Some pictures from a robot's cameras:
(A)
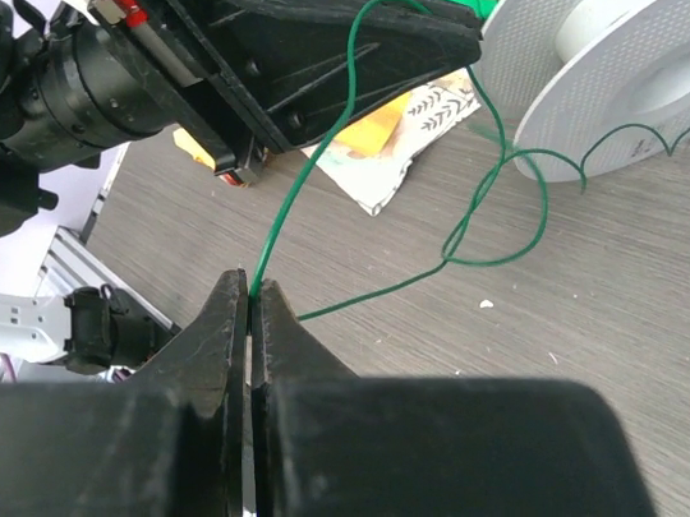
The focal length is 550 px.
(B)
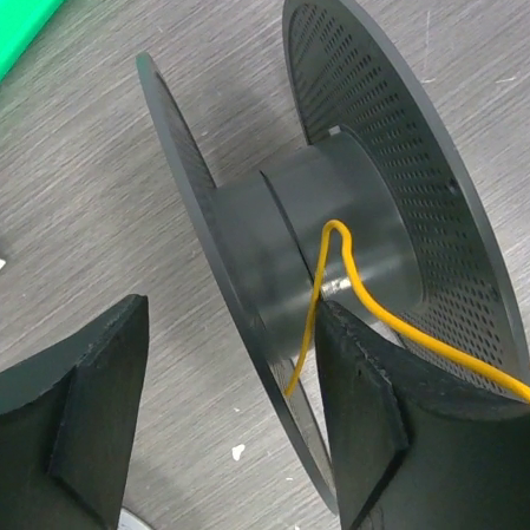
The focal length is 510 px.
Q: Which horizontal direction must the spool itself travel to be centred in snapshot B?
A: left
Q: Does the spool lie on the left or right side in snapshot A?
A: right
